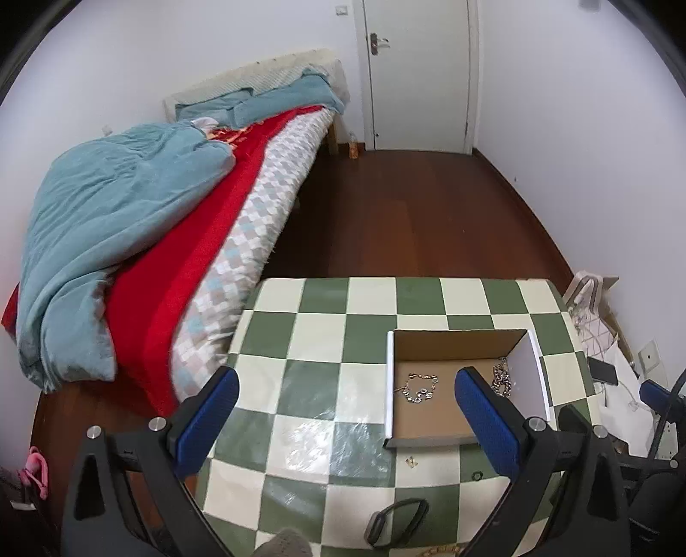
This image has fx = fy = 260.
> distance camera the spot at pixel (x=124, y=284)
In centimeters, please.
40.5 cm
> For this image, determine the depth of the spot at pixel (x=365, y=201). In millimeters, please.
1457 mm
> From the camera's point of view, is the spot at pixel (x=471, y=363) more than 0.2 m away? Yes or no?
yes
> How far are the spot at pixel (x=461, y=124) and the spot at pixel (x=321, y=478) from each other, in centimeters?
242.5 cm
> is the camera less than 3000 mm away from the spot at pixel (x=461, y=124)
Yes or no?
yes
